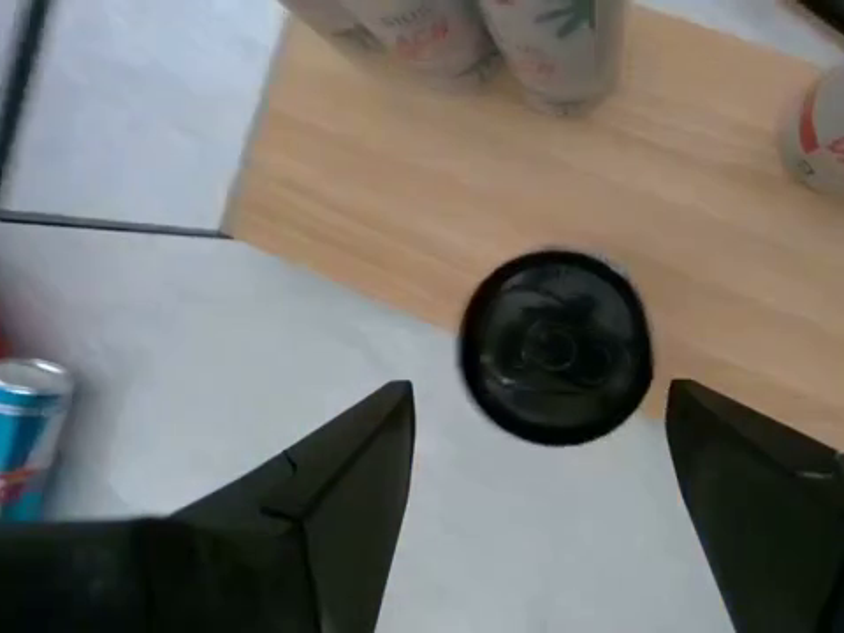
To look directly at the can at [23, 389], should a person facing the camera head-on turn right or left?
right
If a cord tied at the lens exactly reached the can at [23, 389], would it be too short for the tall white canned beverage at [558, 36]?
no
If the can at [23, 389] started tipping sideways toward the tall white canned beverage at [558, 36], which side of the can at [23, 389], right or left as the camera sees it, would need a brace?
right
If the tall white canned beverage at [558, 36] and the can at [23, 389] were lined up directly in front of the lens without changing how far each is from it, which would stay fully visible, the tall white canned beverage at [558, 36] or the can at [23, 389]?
the tall white canned beverage
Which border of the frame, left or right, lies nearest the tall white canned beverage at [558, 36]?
right
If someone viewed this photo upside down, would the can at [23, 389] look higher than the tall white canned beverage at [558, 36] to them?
yes
